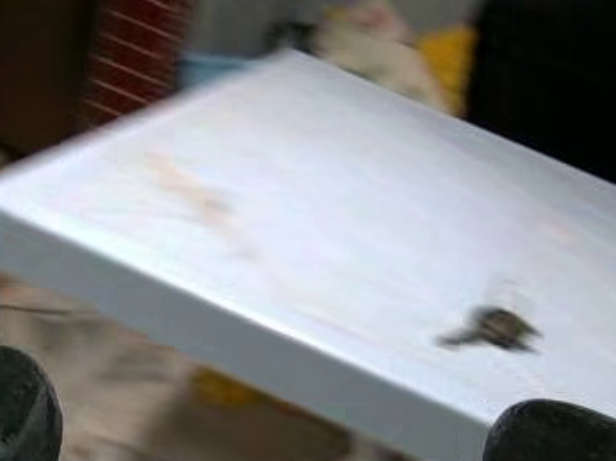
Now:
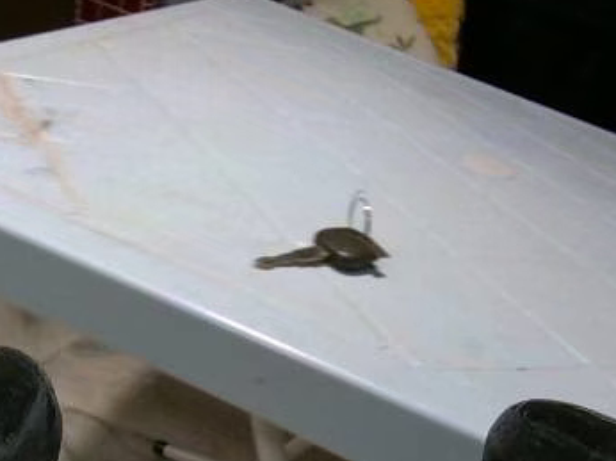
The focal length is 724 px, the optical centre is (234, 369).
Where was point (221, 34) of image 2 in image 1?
[296, 99]
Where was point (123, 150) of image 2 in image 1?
[287, 230]
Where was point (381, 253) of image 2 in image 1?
[526, 329]
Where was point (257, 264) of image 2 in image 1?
[437, 342]
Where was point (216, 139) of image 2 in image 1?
[347, 215]
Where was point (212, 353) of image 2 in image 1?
[429, 427]
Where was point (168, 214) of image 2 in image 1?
[352, 296]
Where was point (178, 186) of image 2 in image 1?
[345, 266]
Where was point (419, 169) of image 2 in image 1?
[508, 240]
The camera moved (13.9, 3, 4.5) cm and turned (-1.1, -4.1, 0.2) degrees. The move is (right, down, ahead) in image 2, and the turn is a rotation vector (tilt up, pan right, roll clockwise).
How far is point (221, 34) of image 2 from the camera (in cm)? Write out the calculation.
In image 1: (296, 99)
Lens distortion: small
Without the rotation = (296, 99) rotated by (1.1, 4.1, -0.2) degrees = (348, 80)
Disparity in x = 348 - 221 = 127 px
Pixels from centre = 348 - 234 = 114 px
Depth = (focal length * move right - pixels from centre * move ahead) / disparity = (724 * 13.9 - 114 * 4.5) / 127 = (10063.6 - 513) / 127 = 9550.6 / 127 = 75.2 cm
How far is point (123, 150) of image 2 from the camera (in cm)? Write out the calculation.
In image 1: (287, 230)
Lens distortion: small
Without the rotation = (287, 230) rotated by (1.1, 4.1, -0.2) degrees = (339, 214)
Disparity in x = 339 - 123 = 216 px
Pixels from centre = 339 - 234 = 105 px
Depth = (focal length * move right - pixels from centre * move ahead) / disparity = (724 * 13.9 - 105 * 4.5) / 216 = (10063.6 - 472.5) / 216 = 9591.1 / 216 = 44.4 cm
